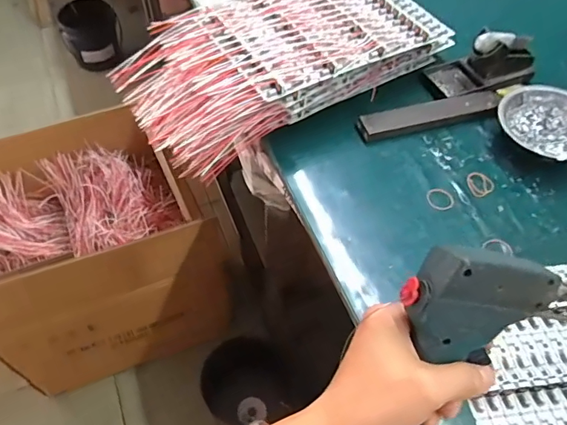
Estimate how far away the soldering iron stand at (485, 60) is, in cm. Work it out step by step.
Edges: (422, 73), (534, 57)
Physical size: about 16.0 cm
Apparent size = sqrt((534 - 422)^2 + (73 - 57)^2) = 113 px
Focal length: about 470 px
Depth = focal length * physical size / apparent size = 470 * 16.0 / 113 = 66.5 cm
